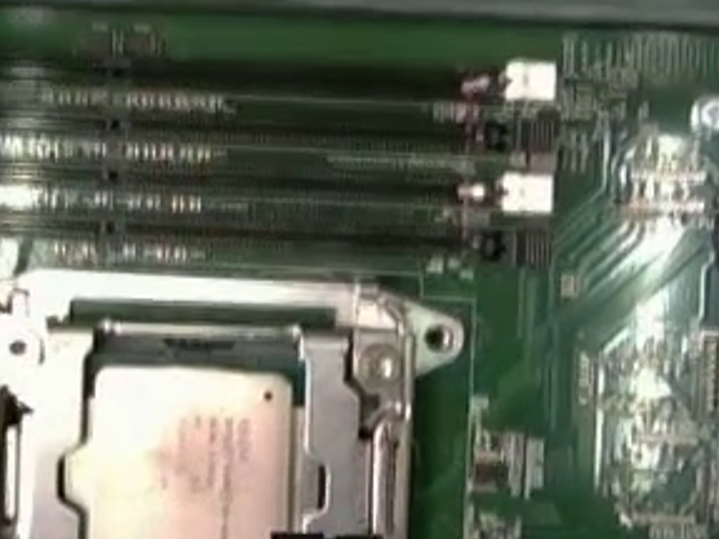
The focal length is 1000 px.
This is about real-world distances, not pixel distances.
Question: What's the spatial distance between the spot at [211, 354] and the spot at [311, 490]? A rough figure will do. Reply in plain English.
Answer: 3 centimeters

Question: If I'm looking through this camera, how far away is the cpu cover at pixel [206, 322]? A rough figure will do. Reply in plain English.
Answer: Approximately 20 centimeters.

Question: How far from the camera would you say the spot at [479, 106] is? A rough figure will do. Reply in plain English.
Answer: Approximately 19 centimeters.

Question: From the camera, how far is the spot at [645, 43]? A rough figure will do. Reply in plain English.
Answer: Maybe 20 centimeters.

